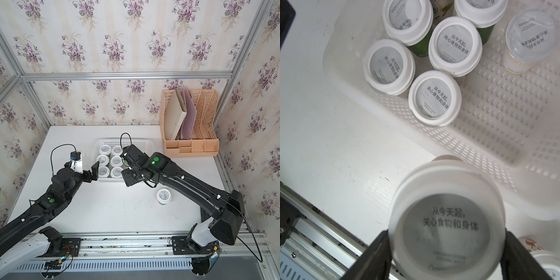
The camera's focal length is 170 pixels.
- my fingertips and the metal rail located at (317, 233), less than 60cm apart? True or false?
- True.
